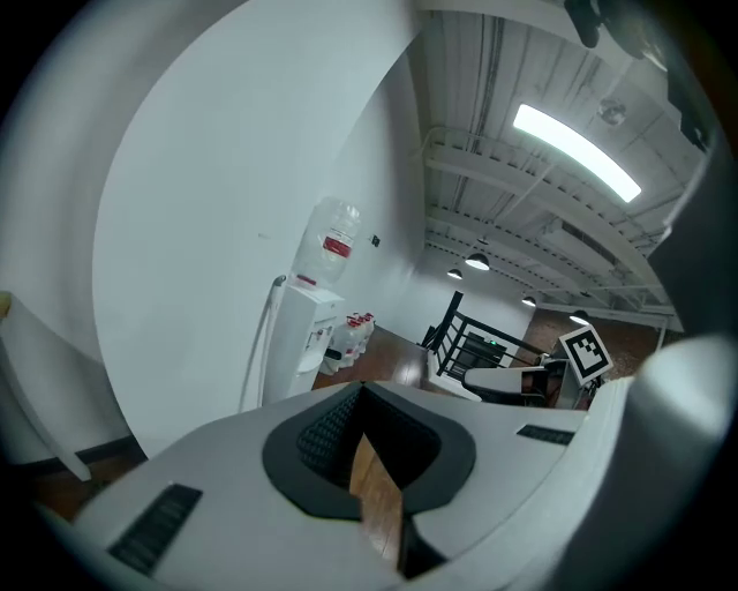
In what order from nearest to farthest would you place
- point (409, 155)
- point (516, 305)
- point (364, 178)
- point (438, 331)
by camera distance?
point (364, 178) → point (409, 155) → point (438, 331) → point (516, 305)

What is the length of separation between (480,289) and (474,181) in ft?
10.497

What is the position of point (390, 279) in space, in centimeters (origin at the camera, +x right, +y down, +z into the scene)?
(38.6, -23.8, 304.7)

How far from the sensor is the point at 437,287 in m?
4.734

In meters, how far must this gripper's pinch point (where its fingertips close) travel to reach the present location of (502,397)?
0.186

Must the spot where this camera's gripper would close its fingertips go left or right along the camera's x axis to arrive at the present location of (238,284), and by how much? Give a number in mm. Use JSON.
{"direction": "left", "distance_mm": 359}

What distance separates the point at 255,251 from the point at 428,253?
4.953 meters

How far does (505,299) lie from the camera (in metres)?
4.238

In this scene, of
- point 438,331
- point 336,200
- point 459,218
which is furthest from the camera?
point 459,218

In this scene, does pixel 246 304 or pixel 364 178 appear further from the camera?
pixel 364 178

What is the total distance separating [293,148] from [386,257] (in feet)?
6.760

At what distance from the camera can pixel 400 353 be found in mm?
2727

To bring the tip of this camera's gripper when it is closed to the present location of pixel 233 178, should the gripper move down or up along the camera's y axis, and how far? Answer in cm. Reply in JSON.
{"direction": "up", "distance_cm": 30.3}

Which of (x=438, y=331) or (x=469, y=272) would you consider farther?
(x=469, y=272)

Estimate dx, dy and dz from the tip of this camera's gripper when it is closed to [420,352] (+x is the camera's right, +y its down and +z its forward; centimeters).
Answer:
(97.0, 106.7, 300.8)

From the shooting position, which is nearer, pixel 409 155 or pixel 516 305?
pixel 409 155

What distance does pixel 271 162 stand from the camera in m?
0.338

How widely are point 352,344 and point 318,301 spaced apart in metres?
1.087

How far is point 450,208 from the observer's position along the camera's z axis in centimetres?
317.1

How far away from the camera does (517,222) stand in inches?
96.78

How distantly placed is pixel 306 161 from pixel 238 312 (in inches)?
19.14

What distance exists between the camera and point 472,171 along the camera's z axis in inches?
67.05

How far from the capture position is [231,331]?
0.429m

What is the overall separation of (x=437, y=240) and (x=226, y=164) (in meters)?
4.947

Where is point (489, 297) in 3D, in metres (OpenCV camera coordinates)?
(3.442, 0.110, 4.374)

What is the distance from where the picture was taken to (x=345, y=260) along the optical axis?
872 mm

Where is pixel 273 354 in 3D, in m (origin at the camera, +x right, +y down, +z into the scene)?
(-0.479, 0.313, 0.793)
